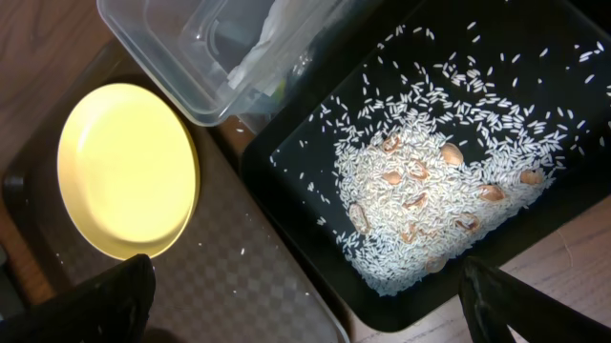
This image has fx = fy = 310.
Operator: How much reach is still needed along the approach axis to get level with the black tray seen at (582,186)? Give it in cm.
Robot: 11.8 centimetres
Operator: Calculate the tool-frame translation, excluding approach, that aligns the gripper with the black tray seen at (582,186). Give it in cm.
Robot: right 19.3 centimetres / down 2.7 centimetres
